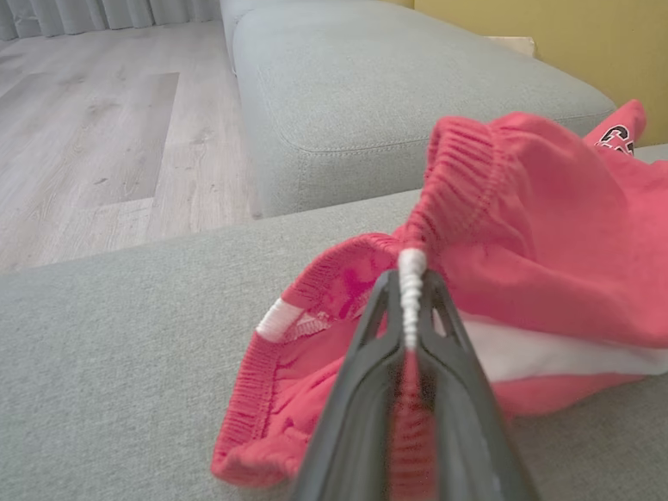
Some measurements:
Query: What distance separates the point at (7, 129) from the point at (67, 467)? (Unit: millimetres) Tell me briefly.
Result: As the crow flies, the point at (7, 129) to the point at (67, 467) is 1853 millimeters.
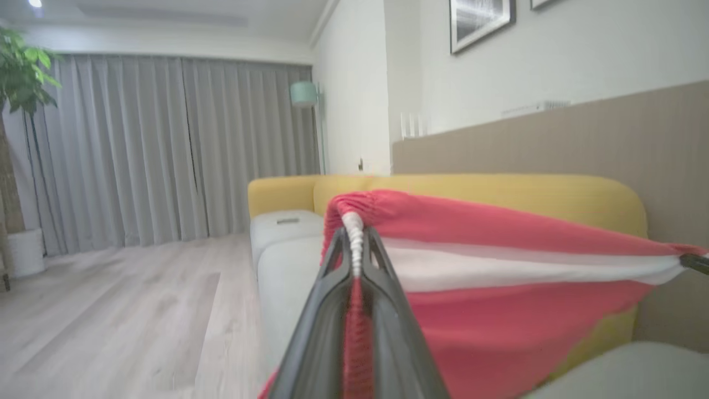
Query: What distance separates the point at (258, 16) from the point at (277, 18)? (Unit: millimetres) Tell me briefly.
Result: As the crow flies, the point at (258, 16) to the point at (277, 18) is 194 millimeters.
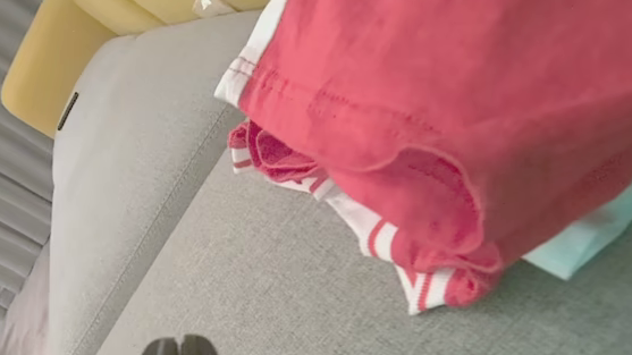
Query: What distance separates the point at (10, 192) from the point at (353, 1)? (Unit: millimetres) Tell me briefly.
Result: As the crow flies, the point at (10, 192) to the point at (353, 1) is 3856 millimeters.
